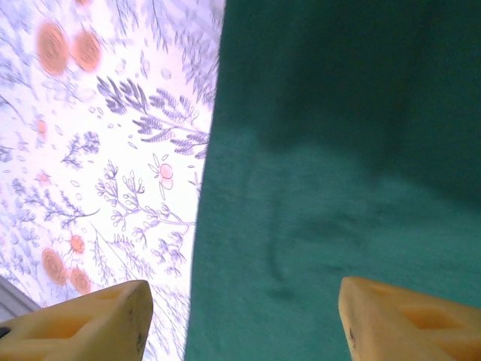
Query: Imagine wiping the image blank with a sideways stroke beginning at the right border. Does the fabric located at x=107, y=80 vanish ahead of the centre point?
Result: no
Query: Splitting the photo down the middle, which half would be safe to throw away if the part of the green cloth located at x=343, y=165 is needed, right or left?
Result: left
